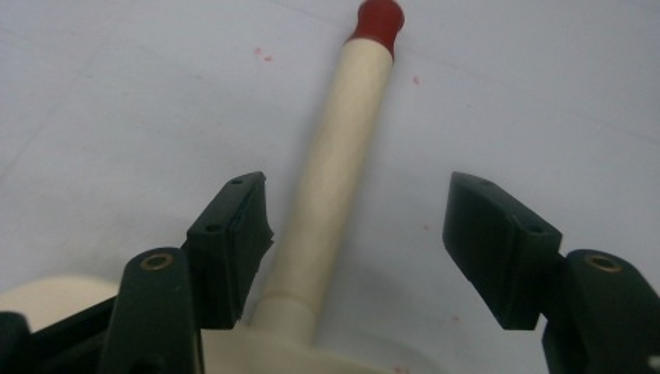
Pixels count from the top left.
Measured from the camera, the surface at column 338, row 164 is thirteen centimetres away.
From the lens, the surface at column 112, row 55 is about fourteen centimetres away.
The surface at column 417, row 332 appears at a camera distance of thirteen centimetres.
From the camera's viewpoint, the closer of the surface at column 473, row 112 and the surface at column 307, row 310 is the surface at column 307, row 310.
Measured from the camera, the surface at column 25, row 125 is thirteen centimetres away.
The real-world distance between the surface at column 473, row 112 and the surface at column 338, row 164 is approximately eight centimetres.
